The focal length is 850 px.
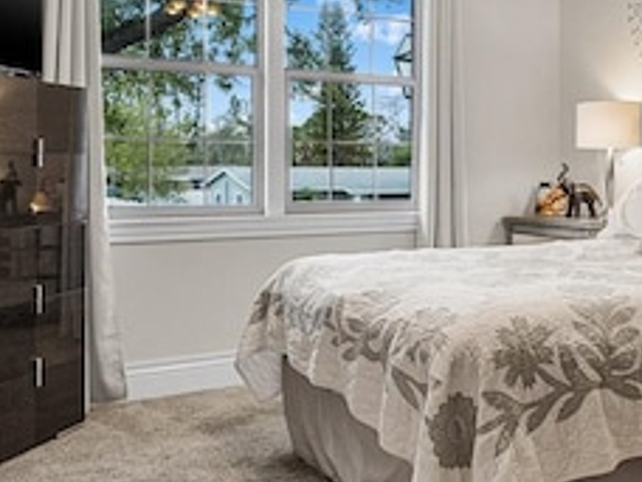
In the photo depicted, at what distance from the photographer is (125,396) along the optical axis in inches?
170

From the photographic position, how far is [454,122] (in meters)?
4.84

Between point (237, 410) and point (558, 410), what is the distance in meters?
2.27

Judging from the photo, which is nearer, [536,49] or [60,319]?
[60,319]

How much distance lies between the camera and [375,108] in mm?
4975

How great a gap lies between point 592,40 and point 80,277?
3132 mm

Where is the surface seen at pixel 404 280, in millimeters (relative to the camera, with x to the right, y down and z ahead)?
(278, 122, 2759)

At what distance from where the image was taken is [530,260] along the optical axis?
322cm

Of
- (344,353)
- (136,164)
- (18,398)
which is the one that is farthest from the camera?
(136,164)

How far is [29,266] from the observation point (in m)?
3.67

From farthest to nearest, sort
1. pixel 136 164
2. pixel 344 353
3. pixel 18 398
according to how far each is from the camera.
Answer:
pixel 136 164, pixel 18 398, pixel 344 353

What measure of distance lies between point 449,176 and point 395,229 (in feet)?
1.44

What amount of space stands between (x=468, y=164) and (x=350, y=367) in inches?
106

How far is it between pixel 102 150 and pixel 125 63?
1.62 ft

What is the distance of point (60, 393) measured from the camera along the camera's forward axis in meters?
3.84

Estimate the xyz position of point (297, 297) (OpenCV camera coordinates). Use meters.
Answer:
(-0.06, 0.19, 3.10)

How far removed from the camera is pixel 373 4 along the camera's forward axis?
4.93 m

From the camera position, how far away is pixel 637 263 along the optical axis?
3.05m

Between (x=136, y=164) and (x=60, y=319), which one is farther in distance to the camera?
(x=136, y=164)

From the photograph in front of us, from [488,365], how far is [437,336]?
0.16m

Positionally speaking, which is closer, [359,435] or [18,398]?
[359,435]

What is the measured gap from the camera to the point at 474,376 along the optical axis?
2030 millimetres

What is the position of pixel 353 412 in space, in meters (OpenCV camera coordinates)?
(0.11, 0.49, 2.58)
